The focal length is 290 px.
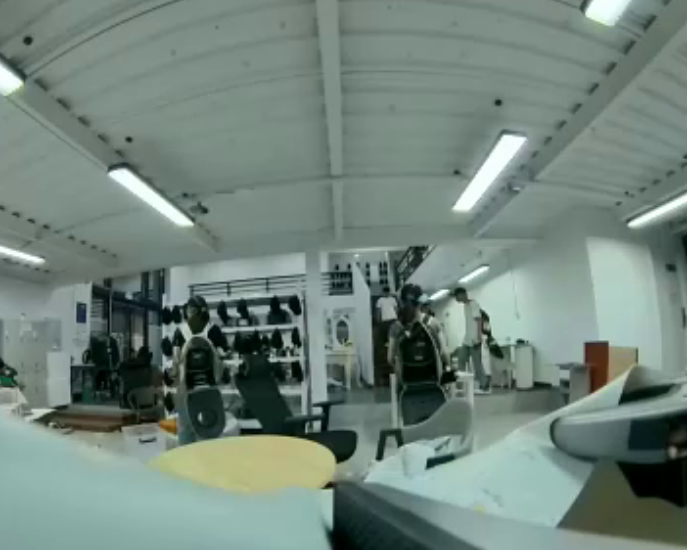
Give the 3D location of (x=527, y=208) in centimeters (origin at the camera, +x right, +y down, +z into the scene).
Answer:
(250.6, -99.4, 383.4)

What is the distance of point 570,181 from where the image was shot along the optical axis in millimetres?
3100

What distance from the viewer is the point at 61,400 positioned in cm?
358.0

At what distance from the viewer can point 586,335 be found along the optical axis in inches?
133.09

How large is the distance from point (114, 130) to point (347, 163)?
82.51 inches

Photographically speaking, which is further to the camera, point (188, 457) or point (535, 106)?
point (535, 106)

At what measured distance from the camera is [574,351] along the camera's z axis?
3536 mm

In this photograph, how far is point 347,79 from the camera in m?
1.997

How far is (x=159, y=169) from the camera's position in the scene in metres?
2.602

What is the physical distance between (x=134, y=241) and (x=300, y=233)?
2528 mm

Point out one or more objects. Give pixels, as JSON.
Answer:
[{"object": "cloth", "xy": [523, 468]}]

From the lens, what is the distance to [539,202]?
3.672m

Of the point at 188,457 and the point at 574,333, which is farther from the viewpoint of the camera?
the point at 574,333

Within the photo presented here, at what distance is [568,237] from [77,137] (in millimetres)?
5540

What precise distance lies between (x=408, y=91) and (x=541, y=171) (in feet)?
5.245

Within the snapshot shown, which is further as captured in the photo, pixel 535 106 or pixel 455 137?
pixel 455 137

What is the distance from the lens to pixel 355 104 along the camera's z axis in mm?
2235

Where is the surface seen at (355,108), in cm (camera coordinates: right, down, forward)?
(10.5, -131.2, 227.3)
